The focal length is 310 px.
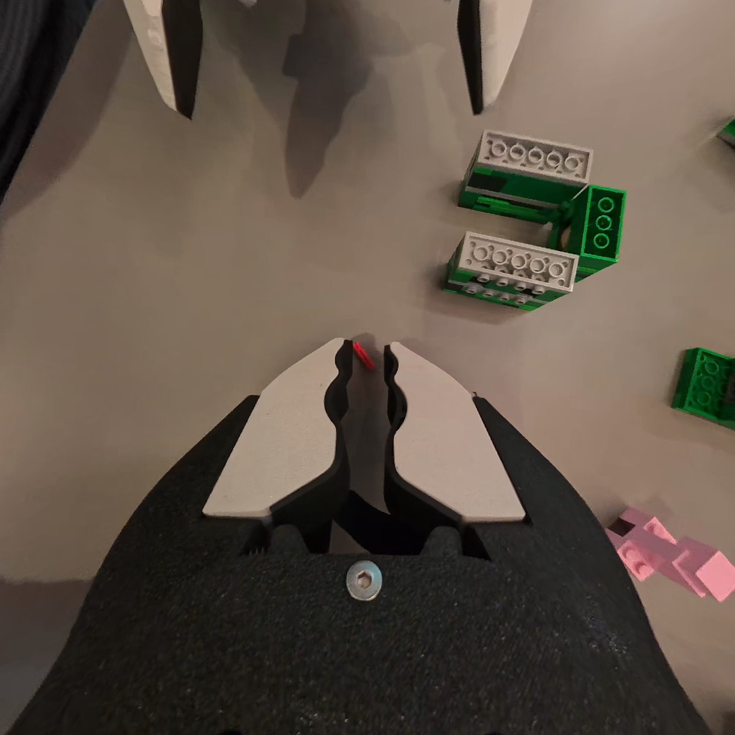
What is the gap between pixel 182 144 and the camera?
17.0 centimetres

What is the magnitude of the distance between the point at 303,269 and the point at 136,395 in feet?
0.351

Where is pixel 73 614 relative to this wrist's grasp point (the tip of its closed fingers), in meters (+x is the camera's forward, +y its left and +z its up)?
(0.003, 0.139, -0.127)

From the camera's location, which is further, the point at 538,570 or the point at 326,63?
the point at 326,63

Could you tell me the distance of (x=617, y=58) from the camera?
0.573ft

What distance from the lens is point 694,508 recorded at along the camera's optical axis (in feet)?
0.494

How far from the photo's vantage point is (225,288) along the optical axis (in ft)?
0.532

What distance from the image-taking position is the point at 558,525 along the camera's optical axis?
0.201ft

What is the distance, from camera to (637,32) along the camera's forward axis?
176mm

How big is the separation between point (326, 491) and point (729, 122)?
272 millimetres

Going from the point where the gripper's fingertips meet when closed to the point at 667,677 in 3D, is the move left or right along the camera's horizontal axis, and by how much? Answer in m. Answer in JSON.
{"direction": "right", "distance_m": 0.042}

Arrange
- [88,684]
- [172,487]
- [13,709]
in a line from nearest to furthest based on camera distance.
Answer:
[88,684] < [172,487] < [13,709]

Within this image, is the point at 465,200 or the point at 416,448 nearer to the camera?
the point at 416,448

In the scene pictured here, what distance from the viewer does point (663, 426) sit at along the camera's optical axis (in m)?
0.155

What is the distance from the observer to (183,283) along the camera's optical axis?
0.162 metres

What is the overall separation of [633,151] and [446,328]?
0.472 feet

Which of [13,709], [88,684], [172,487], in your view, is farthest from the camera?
[13,709]

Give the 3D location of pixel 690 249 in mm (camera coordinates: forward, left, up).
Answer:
(164, -172, 63)

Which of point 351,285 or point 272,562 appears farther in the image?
point 351,285

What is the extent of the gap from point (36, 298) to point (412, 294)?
0.196 metres

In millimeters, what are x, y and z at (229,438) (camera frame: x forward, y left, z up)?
(80, 36, -18)

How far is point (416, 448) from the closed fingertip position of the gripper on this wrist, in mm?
73

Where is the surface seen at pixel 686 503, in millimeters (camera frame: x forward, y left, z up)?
(151, -156, -67)

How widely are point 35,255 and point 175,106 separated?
0.139 metres

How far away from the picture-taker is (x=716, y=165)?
6.62 inches

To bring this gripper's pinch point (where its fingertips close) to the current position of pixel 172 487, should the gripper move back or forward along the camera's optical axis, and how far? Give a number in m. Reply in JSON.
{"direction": "back", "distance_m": 0.076}

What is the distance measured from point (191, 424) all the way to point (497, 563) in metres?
0.150
